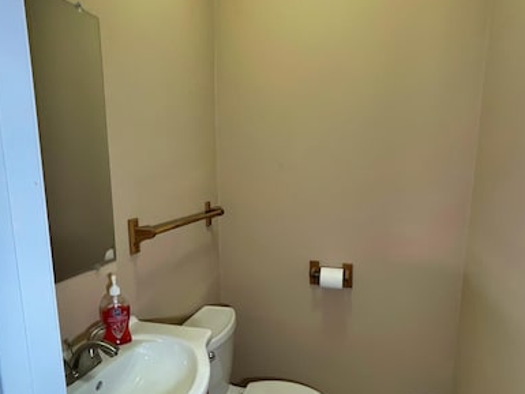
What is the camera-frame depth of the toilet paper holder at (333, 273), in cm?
189.2
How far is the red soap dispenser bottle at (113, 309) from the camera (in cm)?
109.6
